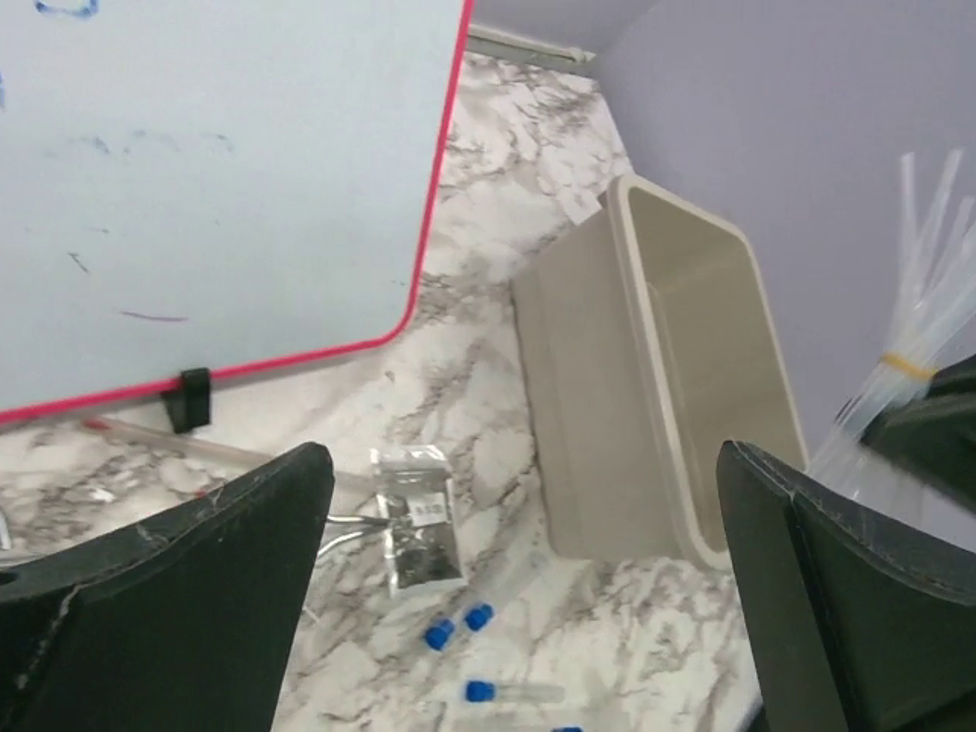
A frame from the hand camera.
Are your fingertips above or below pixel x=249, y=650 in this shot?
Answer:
Above
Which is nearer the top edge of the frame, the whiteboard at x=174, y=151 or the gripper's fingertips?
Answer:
The whiteboard at x=174, y=151
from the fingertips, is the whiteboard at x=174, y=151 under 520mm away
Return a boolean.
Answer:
True
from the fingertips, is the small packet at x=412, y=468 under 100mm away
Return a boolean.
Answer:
False
